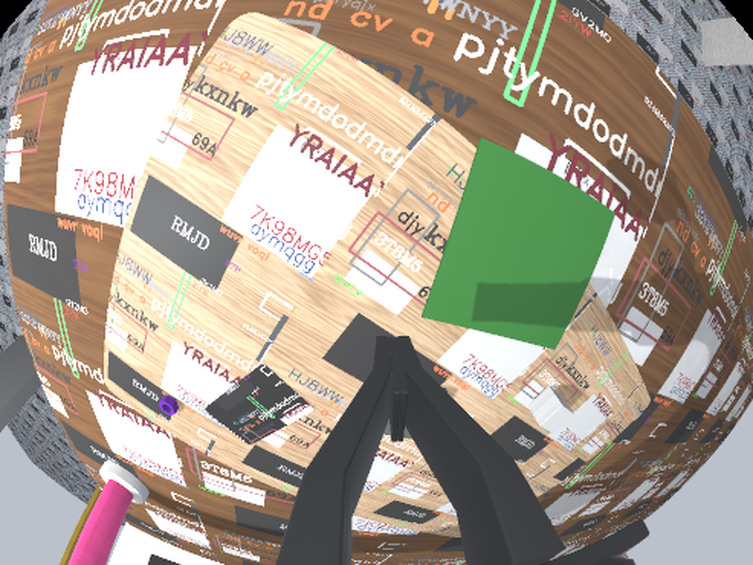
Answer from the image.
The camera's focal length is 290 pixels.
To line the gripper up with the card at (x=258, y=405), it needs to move 9.5cm to the left.
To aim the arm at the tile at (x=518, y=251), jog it 8.0cm to the right and 3.3cm up.
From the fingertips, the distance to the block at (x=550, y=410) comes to 16.3cm.
